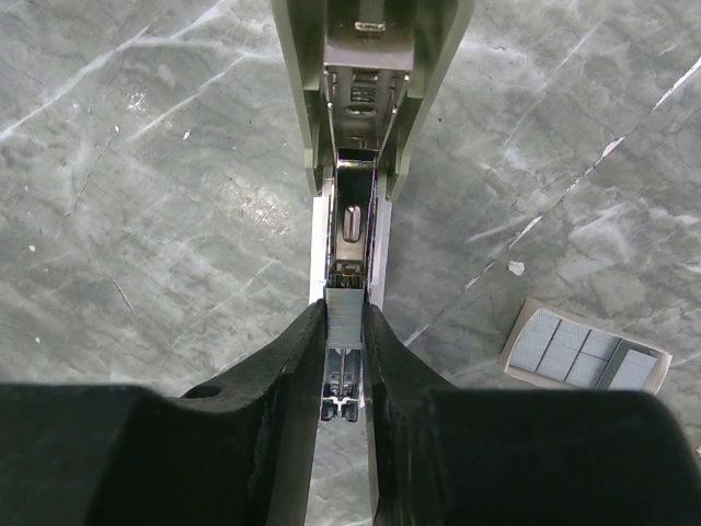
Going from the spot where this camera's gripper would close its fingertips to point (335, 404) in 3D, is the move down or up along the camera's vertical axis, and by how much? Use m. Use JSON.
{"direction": "down", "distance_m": 0.037}

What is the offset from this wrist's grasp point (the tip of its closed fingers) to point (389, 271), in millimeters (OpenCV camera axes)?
(18, -14, 29)

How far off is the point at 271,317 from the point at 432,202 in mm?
84

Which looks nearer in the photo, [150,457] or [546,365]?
[150,457]

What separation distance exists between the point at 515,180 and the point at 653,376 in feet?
0.307

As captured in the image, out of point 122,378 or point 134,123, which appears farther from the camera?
point 122,378

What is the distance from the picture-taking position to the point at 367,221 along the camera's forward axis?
145 millimetres

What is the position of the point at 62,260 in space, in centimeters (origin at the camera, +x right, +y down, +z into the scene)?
(-13.1, 0.0, 19.0)

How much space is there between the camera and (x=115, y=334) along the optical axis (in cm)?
19.6

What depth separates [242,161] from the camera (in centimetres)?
17.3

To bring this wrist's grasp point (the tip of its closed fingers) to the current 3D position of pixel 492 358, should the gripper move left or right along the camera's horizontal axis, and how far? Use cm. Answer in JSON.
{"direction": "right", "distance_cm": 6.2}

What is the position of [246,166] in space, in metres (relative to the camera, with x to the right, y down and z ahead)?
(-0.045, -0.038, 0.173)

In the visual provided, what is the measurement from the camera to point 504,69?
157mm

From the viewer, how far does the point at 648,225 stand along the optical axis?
0.166 meters

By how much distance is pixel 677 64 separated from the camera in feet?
0.499

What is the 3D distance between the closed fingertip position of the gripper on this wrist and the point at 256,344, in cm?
6.1

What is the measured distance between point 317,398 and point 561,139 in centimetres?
12.8

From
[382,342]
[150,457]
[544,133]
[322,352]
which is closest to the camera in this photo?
[150,457]

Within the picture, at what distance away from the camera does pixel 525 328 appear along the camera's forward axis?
17.1 cm

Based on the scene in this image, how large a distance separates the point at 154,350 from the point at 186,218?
0.064 meters

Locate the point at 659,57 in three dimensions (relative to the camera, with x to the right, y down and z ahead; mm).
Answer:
(107, -72, 152)

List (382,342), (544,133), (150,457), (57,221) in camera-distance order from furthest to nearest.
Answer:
(57,221)
(544,133)
(382,342)
(150,457)

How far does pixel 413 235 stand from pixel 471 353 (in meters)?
0.057

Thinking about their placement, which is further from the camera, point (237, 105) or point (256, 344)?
point (256, 344)

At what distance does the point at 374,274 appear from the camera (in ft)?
0.527

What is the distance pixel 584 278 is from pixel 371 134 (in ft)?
0.374

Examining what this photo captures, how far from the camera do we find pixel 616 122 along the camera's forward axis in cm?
15.8
